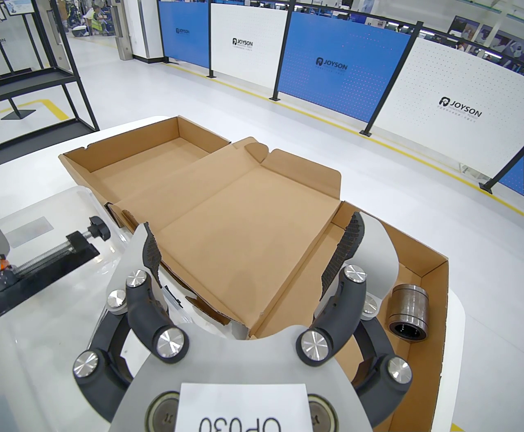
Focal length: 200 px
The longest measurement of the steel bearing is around 8.3 centimeters.
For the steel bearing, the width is 5.6 centimeters.
